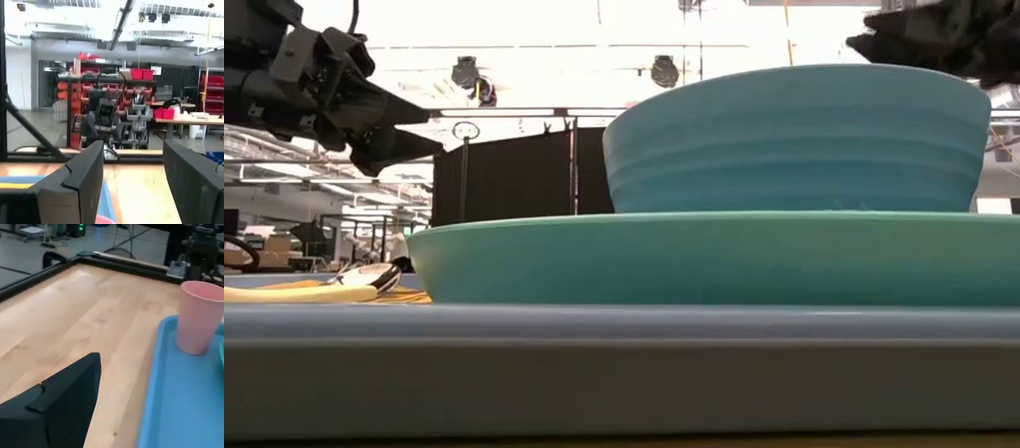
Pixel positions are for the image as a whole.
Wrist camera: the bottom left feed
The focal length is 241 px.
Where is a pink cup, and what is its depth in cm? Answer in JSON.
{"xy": [203, 314], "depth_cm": 37.5}
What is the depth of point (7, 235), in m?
4.236
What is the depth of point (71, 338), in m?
0.399
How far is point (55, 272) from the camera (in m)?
0.638
